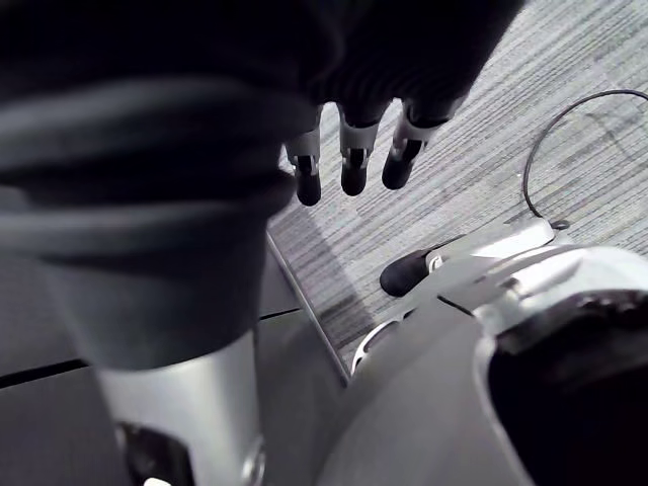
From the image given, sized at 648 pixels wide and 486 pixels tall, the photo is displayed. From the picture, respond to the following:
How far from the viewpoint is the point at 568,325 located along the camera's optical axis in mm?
113

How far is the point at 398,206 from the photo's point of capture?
0.595m

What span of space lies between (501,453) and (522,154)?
23.56 inches

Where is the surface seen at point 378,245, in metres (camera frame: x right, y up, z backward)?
(0.126, 0.017, -0.606)

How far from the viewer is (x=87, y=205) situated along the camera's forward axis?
0.156 ft

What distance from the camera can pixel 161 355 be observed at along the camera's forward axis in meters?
0.068

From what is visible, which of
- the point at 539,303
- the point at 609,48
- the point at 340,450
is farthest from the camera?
the point at 609,48

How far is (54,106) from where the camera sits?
3.9 cm

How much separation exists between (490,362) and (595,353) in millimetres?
36

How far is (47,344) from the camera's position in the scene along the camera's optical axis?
13.4 centimetres

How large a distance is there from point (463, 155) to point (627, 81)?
26.7 centimetres

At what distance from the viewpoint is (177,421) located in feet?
0.247

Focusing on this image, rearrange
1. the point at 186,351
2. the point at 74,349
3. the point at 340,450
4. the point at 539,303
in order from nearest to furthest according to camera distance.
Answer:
the point at 186,351
the point at 340,450
the point at 539,303
the point at 74,349

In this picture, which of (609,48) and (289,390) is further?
(609,48)

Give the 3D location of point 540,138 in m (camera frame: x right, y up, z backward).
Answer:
(0.386, 0.198, -0.522)

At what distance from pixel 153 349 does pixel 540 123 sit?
66.5cm

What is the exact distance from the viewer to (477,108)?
0.552m

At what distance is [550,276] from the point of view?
0.400 feet

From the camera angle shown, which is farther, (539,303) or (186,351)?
(539,303)

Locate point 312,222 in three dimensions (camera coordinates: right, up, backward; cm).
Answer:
(-0.5, 6.8, -65.3)

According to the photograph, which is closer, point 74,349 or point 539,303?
point 539,303

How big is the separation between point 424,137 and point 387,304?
0.491 m

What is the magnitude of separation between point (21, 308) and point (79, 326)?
0.106m
